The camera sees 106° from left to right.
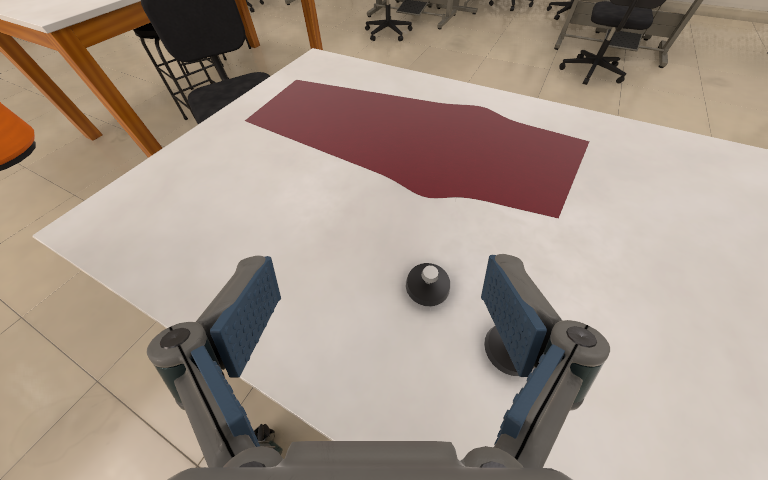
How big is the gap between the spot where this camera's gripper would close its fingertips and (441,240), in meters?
0.43

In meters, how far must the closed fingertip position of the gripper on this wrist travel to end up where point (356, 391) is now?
0.34

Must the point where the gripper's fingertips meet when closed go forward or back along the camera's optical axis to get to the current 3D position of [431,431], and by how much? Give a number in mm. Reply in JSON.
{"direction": "forward", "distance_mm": 243}

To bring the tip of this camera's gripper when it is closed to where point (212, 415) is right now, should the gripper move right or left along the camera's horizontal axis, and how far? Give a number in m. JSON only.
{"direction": "left", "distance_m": 0.039}

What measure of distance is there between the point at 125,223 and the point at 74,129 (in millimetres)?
2700

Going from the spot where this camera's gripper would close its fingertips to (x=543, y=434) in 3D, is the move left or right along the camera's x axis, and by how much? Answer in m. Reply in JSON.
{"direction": "right", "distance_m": 0.040}

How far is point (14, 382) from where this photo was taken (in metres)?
1.22

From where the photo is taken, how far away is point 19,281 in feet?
4.94

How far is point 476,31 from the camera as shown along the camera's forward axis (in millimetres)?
3237

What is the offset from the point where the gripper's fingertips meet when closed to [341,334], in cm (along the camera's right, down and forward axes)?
(-6.5, 13.1, 31.8)

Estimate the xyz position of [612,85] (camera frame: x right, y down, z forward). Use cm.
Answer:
(198.4, -134.1, 251.3)

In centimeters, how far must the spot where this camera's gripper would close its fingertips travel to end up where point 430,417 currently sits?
34.1

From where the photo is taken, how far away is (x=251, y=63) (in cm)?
289.8

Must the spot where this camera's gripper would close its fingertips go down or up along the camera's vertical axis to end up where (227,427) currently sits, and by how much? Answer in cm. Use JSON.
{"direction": "down", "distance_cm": 2.7}

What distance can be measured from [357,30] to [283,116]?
325.6 cm

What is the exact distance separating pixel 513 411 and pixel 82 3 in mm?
2339

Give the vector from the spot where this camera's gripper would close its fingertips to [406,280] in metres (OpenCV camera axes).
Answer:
(0.040, 0.052, 0.358)

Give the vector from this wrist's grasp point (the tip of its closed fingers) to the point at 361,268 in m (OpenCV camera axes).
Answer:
(-0.039, 0.034, 0.386)

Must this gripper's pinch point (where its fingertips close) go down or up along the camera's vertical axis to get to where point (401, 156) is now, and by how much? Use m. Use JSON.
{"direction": "up", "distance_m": 0.218}

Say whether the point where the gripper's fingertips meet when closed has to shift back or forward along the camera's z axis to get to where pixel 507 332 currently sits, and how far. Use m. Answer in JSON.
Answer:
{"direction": "back", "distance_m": 0.024}
